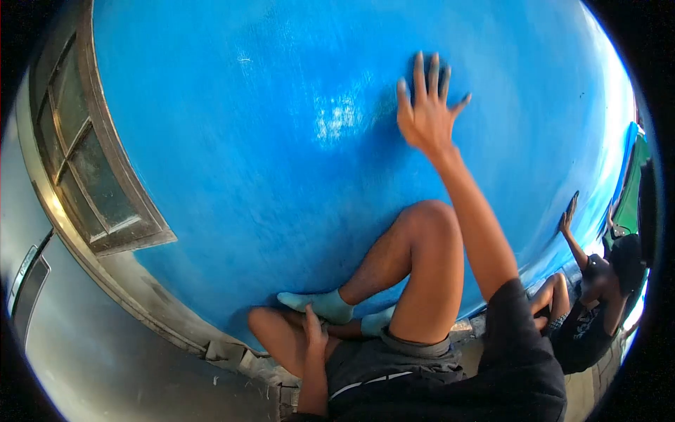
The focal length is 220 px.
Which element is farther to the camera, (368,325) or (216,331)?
(216,331)

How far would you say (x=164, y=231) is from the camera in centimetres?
48.8

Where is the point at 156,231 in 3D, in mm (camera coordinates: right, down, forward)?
(-497, 53, 491)

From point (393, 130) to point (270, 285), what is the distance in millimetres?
531

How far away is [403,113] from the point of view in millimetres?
292

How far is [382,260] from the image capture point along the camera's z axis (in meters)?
0.46

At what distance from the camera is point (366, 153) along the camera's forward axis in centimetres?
37.5

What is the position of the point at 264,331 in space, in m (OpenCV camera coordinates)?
(-0.190, 0.366, 0.581)

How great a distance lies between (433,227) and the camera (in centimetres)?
34.2

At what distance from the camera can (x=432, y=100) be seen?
28.2 centimetres

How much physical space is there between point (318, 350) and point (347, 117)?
0.52 meters

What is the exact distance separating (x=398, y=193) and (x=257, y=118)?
0.31 meters

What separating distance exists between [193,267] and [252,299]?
228 mm

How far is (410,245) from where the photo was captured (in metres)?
0.40

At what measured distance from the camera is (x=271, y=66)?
27.6cm

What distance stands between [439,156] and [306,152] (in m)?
0.23

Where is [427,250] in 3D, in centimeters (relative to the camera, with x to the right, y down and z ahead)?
(18.3, 6.6, 35.2)

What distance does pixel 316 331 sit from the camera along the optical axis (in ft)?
1.64

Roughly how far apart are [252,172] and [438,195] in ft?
1.26
